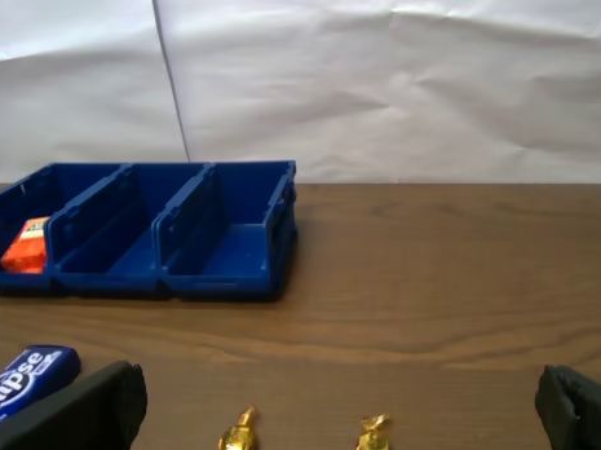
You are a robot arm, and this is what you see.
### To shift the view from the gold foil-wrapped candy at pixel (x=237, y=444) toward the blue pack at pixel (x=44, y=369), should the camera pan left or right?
Left

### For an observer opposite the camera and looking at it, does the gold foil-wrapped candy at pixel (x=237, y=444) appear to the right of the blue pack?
No

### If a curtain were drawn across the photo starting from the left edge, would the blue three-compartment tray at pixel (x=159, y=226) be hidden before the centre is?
Yes

